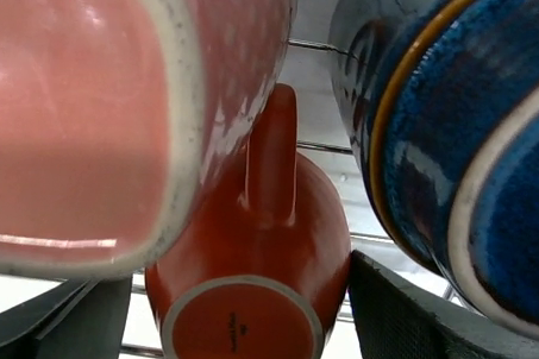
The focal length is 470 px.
Prompt: How far apart are the fingertips and the upturned orange cup seen at (x=249, y=291)?
Response: 4.6 cm

Prompt: How much do the fingers need to go left or right to get in line with the pink cup seen at (x=54, y=76)?
Response: 1.6 cm left

Prompt: So is the blue cup seen at (x=493, y=136) left of the fingers, or right of them?
Response: right

